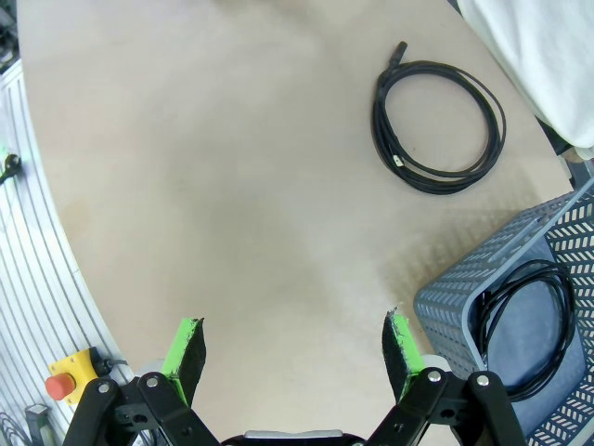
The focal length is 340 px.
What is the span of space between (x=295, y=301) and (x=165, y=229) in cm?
15.3

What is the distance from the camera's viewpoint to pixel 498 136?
0.344 meters

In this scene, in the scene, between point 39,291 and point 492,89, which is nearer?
point 492,89

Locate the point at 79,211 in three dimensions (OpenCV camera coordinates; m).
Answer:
(-0.251, -0.023, 0.330)

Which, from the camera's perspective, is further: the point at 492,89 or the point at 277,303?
the point at 492,89

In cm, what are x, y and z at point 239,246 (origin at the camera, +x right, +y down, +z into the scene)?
(-5.7, 1.5, 33.3)

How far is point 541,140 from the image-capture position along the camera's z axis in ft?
1.174

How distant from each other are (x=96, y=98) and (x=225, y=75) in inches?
6.69

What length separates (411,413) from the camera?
0.250ft

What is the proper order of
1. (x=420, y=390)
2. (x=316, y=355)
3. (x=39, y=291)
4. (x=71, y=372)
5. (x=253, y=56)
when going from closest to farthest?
(x=420, y=390), (x=316, y=355), (x=253, y=56), (x=71, y=372), (x=39, y=291)

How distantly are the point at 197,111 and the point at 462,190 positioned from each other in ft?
1.018

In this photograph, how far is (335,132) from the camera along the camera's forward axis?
1.139ft

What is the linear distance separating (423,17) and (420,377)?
45.6 cm

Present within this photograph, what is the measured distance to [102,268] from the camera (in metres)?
0.325

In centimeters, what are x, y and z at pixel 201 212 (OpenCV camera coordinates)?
(-9.8, -1.9, 33.5)

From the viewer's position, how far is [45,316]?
0.452 m

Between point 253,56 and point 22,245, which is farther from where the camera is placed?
point 22,245

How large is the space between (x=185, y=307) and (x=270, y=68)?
0.278 m

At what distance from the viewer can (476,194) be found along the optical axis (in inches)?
13.64

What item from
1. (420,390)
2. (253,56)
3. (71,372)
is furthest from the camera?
(71,372)

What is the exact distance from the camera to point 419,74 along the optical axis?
0.358 meters

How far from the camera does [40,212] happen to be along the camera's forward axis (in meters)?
0.467

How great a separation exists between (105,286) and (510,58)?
569 millimetres
